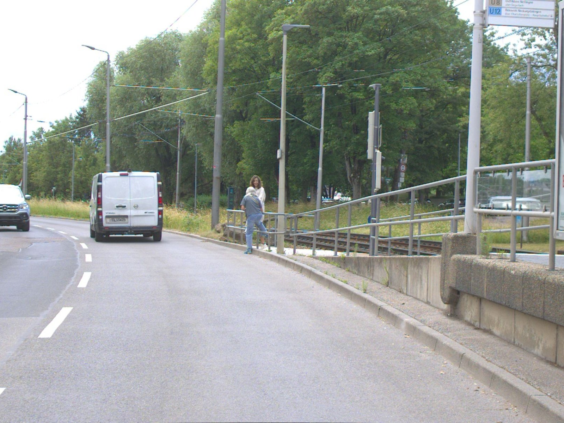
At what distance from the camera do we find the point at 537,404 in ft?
26.4

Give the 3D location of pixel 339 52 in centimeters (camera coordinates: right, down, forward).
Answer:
(320, -883, 6758)

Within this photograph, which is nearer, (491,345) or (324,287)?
(491,345)

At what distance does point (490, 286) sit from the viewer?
11100mm

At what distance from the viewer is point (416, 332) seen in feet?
40.6

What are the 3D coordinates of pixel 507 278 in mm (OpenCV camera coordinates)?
(1961, 576, 10526)

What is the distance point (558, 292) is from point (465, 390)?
1025mm

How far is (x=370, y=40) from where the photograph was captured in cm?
6673

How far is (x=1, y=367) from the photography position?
33.4ft

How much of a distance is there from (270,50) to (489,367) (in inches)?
2700

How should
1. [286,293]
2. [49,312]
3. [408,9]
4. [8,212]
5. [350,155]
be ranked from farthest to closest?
[350,155] > [408,9] > [8,212] > [286,293] > [49,312]

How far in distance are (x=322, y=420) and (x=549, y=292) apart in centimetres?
229

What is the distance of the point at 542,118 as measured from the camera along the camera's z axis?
2062 inches

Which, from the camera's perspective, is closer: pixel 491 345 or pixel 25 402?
pixel 25 402

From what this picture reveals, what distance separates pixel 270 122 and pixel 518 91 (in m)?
31.2

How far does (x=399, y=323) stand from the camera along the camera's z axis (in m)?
13.2

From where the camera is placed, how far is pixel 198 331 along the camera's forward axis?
1278cm

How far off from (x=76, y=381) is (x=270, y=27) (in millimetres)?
69574

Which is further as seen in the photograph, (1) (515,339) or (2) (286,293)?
(2) (286,293)

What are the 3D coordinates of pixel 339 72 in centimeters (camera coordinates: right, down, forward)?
(322, -773, 6737)

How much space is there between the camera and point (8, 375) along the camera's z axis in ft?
32.0

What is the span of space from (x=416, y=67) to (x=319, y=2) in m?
6.56

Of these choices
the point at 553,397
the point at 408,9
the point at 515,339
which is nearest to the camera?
the point at 553,397
